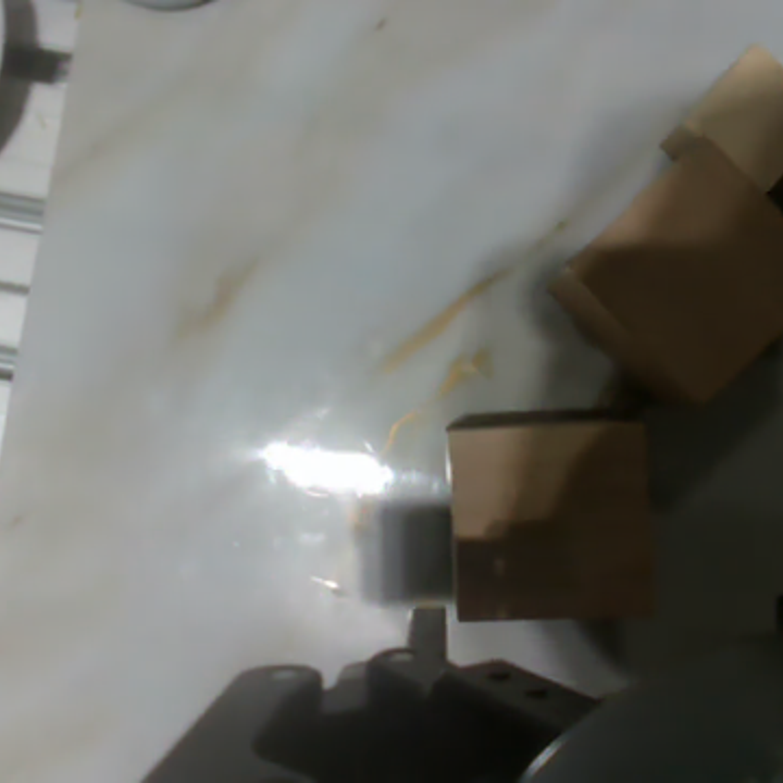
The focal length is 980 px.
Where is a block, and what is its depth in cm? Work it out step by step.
Position in the image: (551, 518)
Opposite edges: (547, 417), (556, 617)
Apparent size = sqrt((556 - 547)^2 + (617 - 417)^2) = 200 px
Physical size ≈ 5.1 cm
Depth = focal length * physical size / apparent size = 980 * 5.1 / 200 = 25.0 cm
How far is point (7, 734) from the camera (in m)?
0.293
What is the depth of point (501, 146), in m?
0.297
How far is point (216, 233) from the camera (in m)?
0.296
